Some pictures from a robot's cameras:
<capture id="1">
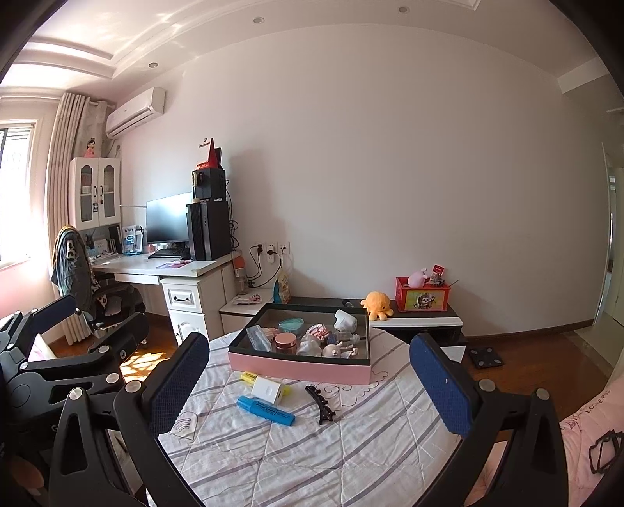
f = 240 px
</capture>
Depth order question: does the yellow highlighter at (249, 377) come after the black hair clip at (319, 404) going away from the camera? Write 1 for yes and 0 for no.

1

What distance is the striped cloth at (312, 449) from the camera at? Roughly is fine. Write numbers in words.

Twenty-seven centimetres

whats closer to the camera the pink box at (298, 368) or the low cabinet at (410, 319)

The pink box

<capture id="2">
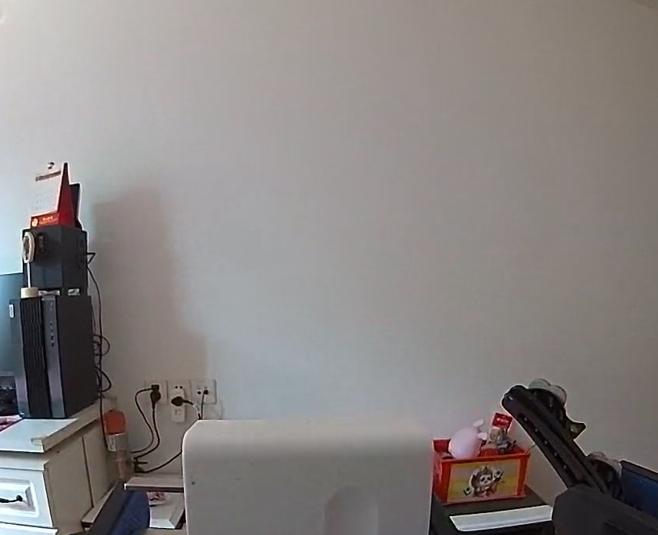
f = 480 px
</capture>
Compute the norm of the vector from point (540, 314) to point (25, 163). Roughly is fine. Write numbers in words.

Two hundred three centimetres

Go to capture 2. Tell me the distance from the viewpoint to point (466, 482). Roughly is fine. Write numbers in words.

One hundred thirty-eight centimetres

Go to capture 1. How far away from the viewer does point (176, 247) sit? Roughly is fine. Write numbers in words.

One hundred seventy-two centimetres

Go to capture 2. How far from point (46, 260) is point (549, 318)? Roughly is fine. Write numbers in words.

One hundred seventy-three centimetres

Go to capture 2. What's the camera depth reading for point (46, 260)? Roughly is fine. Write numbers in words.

One hundred twenty-seven centimetres

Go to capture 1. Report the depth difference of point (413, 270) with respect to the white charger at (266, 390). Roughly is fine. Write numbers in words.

One hundred fourteen centimetres

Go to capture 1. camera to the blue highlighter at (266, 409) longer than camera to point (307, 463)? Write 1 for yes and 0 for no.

1

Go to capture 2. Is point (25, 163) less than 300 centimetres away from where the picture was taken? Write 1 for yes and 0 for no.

1

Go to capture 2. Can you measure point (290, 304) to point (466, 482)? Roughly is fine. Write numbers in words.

Eighty-two centimetres

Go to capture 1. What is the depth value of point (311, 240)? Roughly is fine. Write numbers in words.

One hundred fifty-nine centimetres

